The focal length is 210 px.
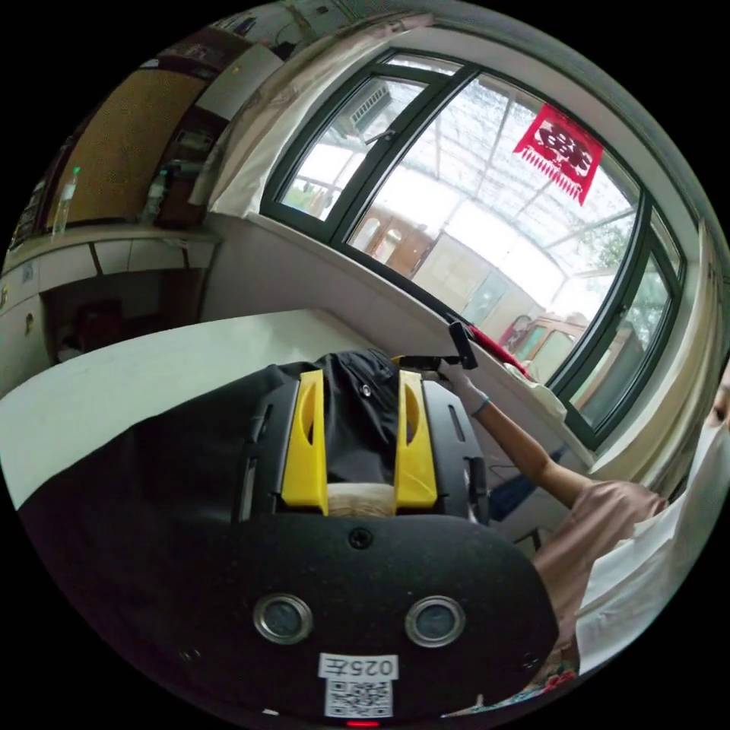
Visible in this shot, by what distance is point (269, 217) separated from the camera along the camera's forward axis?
2.908ft
